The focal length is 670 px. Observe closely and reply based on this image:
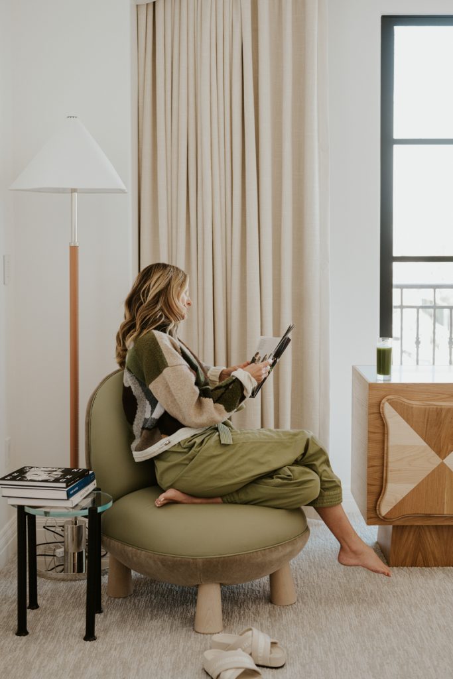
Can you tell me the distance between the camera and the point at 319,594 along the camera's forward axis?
239 centimetres

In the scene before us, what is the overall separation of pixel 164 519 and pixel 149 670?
0.43 meters

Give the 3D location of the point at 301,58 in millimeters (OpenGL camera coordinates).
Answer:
(349, 1307, -3121)

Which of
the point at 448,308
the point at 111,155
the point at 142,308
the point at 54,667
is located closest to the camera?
the point at 54,667

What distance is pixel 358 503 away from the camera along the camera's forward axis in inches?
109

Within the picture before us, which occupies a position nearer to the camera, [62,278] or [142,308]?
[142,308]

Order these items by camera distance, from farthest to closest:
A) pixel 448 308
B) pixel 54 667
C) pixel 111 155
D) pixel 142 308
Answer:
1. pixel 448 308
2. pixel 111 155
3. pixel 142 308
4. pixel 54 667

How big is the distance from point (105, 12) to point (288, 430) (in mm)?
1937

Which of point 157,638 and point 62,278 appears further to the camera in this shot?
point 62,278

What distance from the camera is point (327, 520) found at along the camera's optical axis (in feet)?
7.70

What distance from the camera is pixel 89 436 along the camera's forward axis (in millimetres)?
2318

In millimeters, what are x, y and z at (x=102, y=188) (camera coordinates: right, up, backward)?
(-465, 566, -2516)

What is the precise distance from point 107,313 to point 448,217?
182cm

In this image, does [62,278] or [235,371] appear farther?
[62,278]

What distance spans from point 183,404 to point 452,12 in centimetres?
250

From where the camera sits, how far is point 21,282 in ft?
9.51

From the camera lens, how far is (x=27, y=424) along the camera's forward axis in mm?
2932

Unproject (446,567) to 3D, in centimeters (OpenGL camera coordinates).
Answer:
(86, -89, -262)

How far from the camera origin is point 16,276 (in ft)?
9.49

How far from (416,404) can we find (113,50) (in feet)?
6.34

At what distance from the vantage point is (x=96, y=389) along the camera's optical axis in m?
2.39

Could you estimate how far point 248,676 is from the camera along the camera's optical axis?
72.8 inches

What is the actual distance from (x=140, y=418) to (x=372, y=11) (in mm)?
2358
